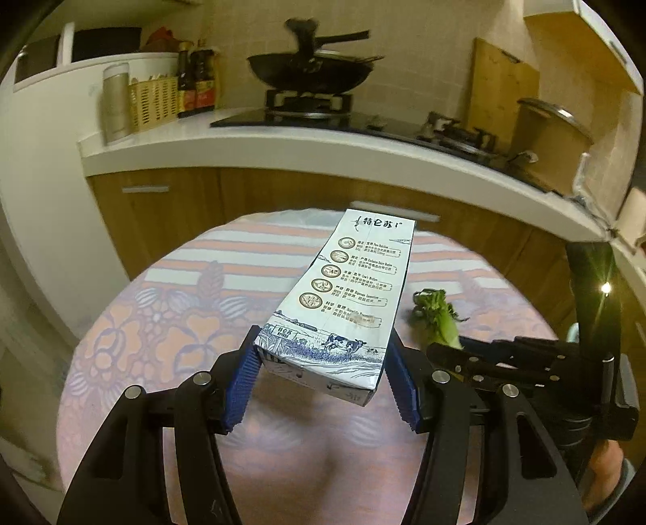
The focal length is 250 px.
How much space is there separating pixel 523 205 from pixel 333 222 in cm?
33.8

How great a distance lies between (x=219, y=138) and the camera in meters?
0.316

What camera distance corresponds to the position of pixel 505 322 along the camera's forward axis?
0.773ft

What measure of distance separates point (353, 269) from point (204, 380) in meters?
0.095

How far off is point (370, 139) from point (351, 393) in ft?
1.215

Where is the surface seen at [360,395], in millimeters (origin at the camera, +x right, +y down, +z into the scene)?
(15, 50, 88)

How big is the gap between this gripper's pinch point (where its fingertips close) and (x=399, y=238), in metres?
0.079

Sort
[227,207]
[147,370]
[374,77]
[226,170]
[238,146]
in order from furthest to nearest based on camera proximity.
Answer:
1. [374,77]
2. [227,207]
3. [226,170]
4. [238,146]
5. [147,370]

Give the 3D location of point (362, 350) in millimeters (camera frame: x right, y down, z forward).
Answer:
(16, 33, 95)

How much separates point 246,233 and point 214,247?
0.148 feet

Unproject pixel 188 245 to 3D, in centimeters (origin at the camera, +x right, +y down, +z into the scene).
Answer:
(-16.5, -2.8, 27.3)

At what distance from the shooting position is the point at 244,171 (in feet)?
1.182

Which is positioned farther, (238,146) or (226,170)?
(226,170)

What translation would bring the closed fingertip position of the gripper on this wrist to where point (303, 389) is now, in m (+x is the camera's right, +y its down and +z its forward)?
(-0.014, 0.058, 0.043)

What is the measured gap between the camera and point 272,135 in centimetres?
32.1

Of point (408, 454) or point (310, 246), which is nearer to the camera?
point (408, 454)

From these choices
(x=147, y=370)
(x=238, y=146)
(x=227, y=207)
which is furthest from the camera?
(x=227, y=207)

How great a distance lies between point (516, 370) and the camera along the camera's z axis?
10.4 centimetres

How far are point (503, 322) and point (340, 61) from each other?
0.534 meters

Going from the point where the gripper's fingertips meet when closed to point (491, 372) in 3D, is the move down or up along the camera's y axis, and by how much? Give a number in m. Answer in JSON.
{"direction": "down", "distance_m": 0.026}

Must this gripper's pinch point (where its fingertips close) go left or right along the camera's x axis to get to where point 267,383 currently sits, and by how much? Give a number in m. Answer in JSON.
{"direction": "left", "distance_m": 0.042}

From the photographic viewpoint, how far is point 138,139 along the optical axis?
14.40 inches

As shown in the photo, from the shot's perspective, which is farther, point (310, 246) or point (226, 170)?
point (226, 170)

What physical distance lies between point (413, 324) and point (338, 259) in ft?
0.433

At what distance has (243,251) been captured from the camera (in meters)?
0.276

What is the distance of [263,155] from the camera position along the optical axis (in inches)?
13.11

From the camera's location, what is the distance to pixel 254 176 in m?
0.365
